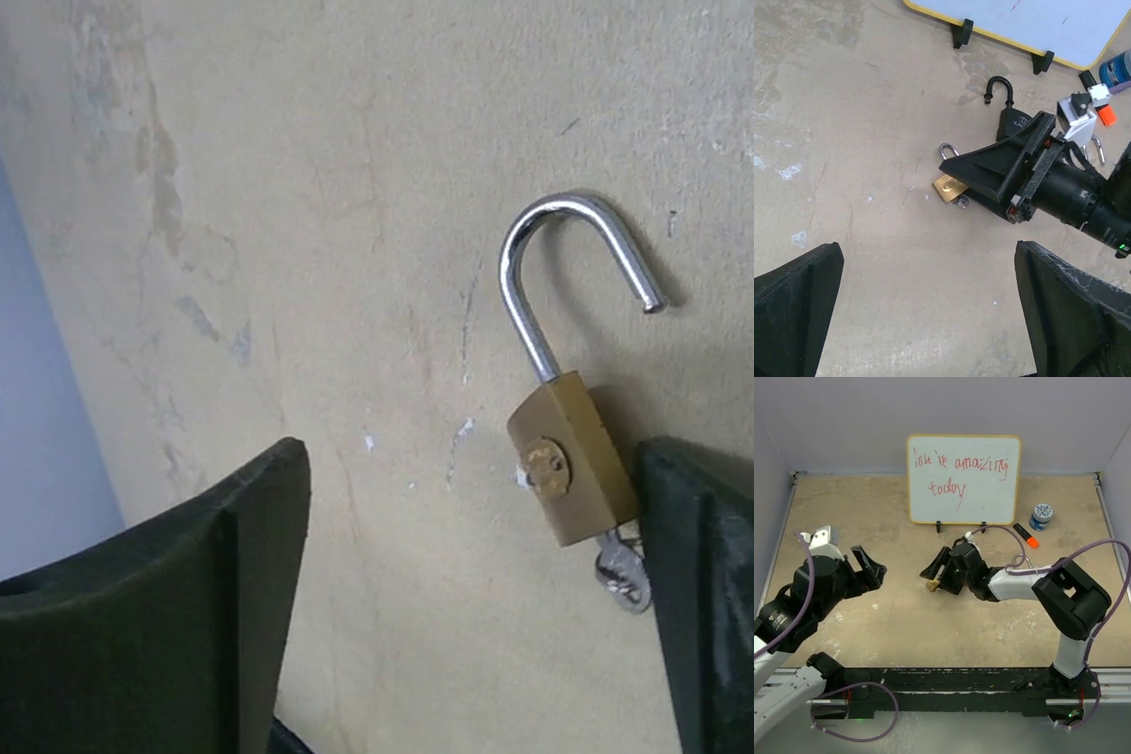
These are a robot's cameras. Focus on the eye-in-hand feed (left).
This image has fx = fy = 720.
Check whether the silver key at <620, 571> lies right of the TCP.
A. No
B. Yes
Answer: B. Yes
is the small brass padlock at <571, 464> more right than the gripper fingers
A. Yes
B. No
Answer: A. Yes
